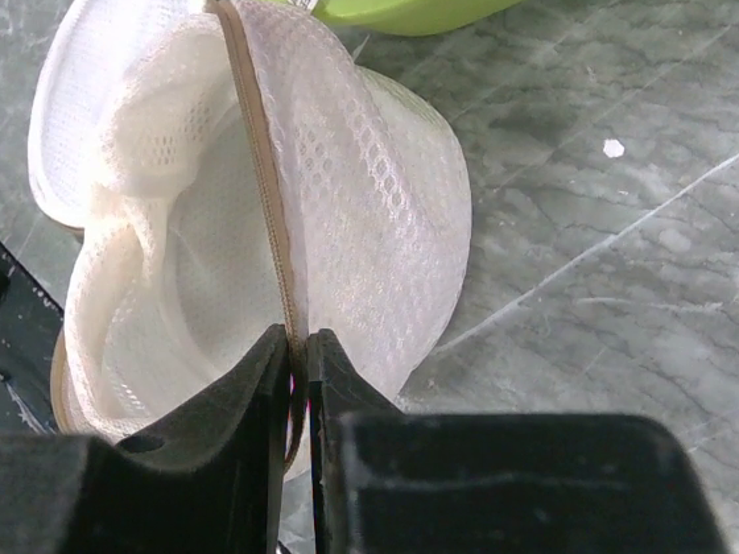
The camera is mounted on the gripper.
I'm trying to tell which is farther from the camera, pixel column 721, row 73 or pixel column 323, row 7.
pixel column 721, row 73

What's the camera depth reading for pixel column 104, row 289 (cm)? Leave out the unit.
19.2

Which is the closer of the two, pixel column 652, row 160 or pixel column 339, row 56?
pixel column 339, row 56

